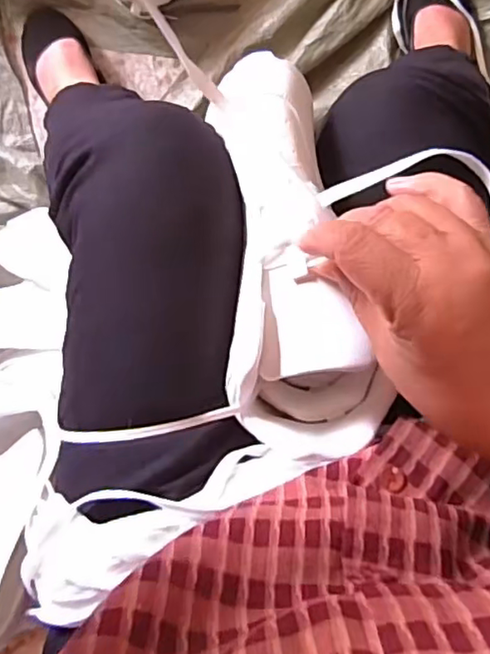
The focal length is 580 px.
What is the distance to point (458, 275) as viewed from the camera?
247 mm

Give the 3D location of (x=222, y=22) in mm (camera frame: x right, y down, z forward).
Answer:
(-30, -434, 744)

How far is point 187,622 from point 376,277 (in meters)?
0.15

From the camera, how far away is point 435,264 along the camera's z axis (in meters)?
0.25

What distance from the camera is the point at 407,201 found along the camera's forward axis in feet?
0.91

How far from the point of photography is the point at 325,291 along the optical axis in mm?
327

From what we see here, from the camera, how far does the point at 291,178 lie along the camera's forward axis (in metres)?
0.32

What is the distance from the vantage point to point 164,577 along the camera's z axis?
0.27 metres

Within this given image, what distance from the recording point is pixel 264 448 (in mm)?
373

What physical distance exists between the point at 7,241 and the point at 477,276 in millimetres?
596

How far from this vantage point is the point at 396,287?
247 mm

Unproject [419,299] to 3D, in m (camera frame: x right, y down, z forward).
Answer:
(0.072, -0.016, 0.244)

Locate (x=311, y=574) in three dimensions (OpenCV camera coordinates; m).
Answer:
(0.029, 0.101, 0.296)

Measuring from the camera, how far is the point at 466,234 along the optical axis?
0.26m

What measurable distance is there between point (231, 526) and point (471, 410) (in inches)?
4.83
